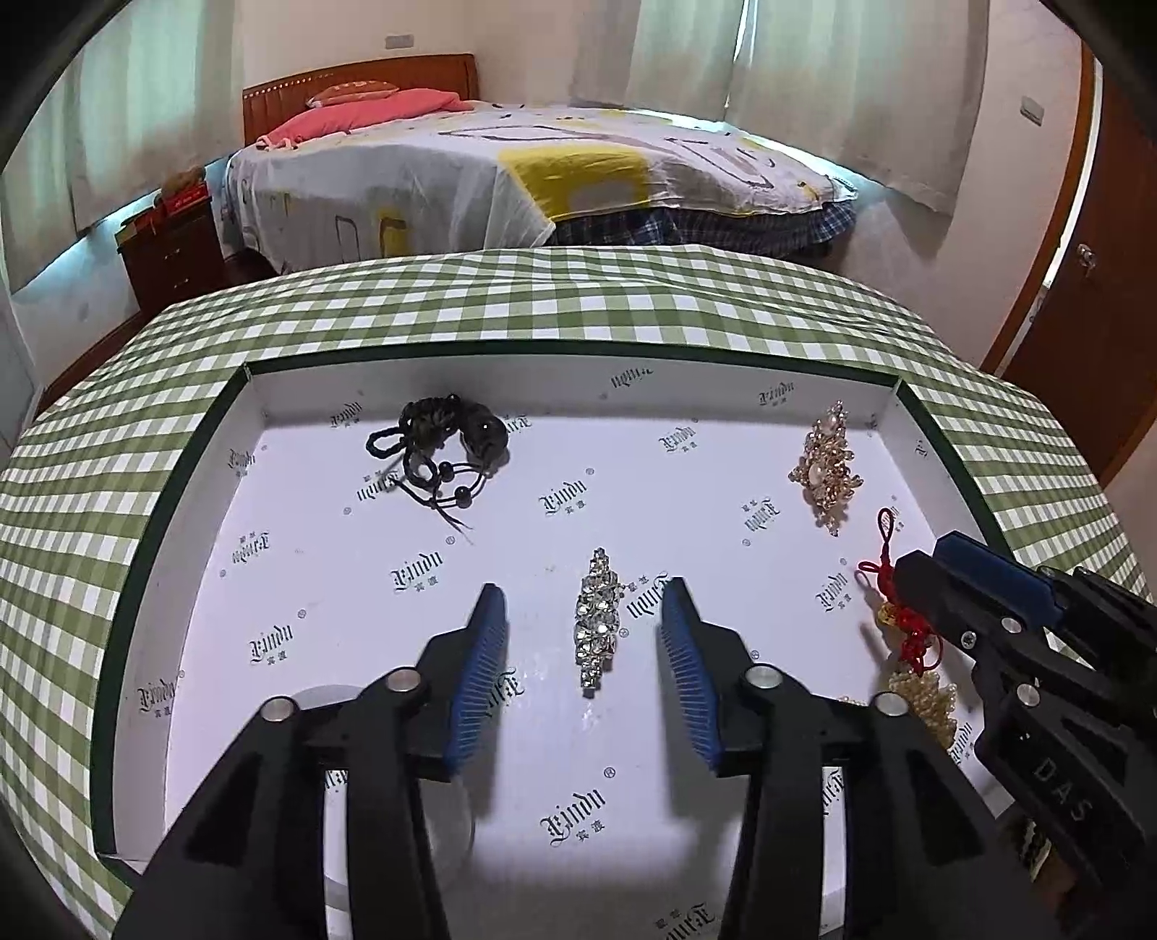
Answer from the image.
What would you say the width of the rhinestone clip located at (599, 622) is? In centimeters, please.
1.4 centimeters

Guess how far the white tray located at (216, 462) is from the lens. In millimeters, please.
136 millimeters

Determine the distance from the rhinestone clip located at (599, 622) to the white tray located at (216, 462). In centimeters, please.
16.5 centimeters

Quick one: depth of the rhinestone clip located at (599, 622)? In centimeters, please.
13.0 centimeters

